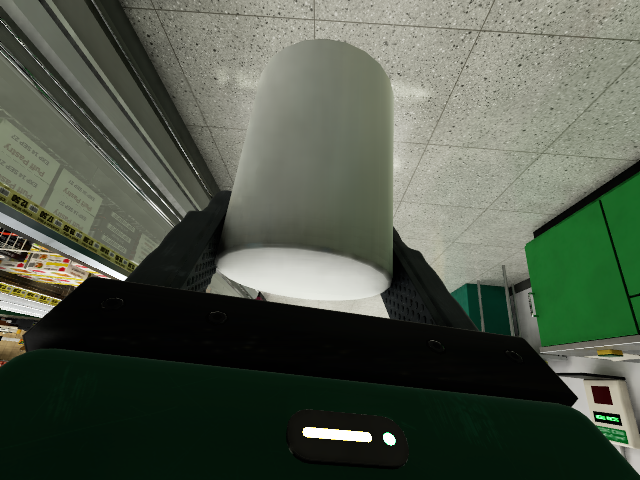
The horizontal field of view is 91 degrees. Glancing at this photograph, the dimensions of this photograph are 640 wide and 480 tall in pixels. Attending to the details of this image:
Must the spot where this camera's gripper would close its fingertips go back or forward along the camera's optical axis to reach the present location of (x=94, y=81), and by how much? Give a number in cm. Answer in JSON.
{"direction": "forward", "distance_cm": 83.8}

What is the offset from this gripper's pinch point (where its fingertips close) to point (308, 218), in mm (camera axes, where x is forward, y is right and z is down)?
(-74, 5, 1)

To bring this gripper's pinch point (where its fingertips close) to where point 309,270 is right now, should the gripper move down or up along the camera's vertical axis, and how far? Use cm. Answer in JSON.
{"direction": "down", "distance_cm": 2.2}

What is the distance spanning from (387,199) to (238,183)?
0.07 meters

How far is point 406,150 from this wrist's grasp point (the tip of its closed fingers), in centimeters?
169.5

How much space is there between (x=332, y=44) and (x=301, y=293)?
0.407 feet

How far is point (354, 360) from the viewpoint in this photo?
0.06m

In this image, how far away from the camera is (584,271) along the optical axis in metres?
1.81

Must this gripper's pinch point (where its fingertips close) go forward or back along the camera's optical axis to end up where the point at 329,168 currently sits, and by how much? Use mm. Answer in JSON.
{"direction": "back", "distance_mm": 64}

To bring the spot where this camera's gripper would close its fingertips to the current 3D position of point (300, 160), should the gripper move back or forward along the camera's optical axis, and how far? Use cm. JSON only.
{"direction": "back", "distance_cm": 6.4}

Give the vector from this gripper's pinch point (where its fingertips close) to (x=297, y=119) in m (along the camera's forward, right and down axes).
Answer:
(-0.054, 0.000, -0.041)

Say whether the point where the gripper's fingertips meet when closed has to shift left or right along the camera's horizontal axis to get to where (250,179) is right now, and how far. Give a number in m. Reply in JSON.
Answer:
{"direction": "left", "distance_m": 0.019}

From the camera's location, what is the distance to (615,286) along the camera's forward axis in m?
1.61

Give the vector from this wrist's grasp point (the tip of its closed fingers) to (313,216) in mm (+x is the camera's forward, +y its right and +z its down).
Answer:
(-73, 7, 1)

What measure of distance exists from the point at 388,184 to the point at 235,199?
6.7cm

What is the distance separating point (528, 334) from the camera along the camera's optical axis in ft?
10.86

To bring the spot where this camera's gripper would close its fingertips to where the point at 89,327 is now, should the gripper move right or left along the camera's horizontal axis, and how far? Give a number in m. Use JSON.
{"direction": "left", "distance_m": 0.033}

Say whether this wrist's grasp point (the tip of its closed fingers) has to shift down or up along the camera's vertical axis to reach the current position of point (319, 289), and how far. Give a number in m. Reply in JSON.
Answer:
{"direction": "down", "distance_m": 0.034}

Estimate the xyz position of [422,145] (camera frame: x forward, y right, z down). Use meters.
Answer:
(1.685, 0.553, -0.510)

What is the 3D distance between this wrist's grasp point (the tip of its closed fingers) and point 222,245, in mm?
69
